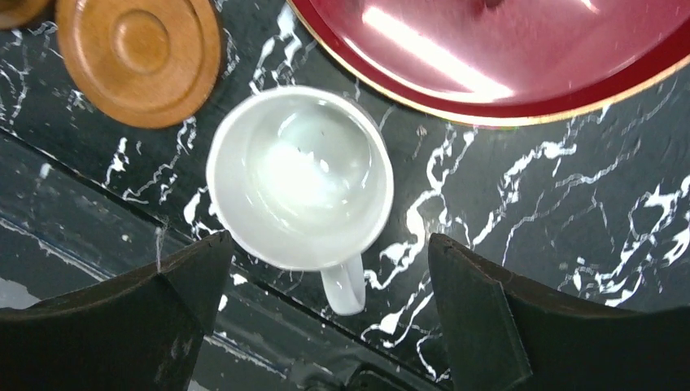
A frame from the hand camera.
- When the dark red round tray seen at (511, 63) is dragged toward the photo's centre, which side of it trails, right or left?
A) left
B) right
- B)
- With x growing to the right, is centre_x minus the brown round coaster seen at (140, 45)'s x less than zero?
A) no
B) yes
- A)
